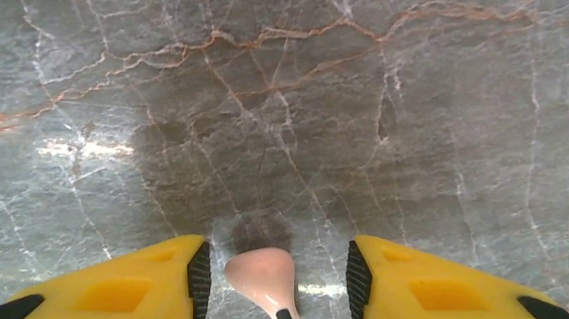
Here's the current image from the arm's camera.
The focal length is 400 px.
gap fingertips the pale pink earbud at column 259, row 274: 7 mm
